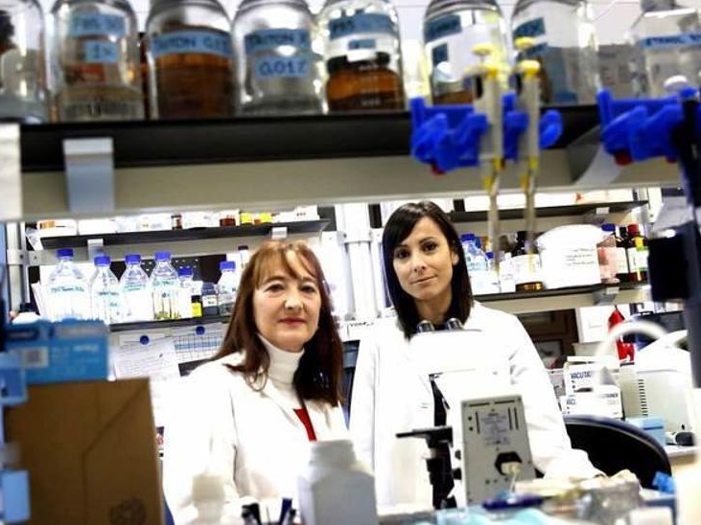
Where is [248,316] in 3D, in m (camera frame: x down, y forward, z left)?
(0.15, 2.42, 0.27)

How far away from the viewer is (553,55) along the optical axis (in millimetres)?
1213

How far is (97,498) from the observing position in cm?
118

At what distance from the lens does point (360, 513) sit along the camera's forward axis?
128cm

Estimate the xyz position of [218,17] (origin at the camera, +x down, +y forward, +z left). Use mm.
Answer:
(-325, 1200, 176)

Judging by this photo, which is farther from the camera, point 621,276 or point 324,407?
point 621,276

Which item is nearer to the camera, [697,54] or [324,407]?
[697,54]

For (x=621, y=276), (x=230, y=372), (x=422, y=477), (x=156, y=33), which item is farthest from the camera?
(x=621, y=276)

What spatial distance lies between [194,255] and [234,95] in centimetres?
311

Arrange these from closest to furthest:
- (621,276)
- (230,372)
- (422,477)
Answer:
(422,477), (230,372), (621,276)

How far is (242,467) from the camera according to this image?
2200mm

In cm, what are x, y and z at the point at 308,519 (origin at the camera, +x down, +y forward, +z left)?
(37, 129, 6)

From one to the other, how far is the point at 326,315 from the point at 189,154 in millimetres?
1311

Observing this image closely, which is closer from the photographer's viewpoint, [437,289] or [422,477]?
[422,477]

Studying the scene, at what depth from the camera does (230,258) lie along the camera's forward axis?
4.27m

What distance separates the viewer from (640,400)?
3459 millimetres

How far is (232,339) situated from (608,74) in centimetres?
144

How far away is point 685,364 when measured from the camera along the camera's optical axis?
3244 millimetres

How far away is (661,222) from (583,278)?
8.98 ft

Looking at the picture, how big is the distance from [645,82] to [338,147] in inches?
16.9

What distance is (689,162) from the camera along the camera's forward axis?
1103 mm

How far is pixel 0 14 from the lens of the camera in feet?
3.82

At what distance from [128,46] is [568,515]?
0.86 m
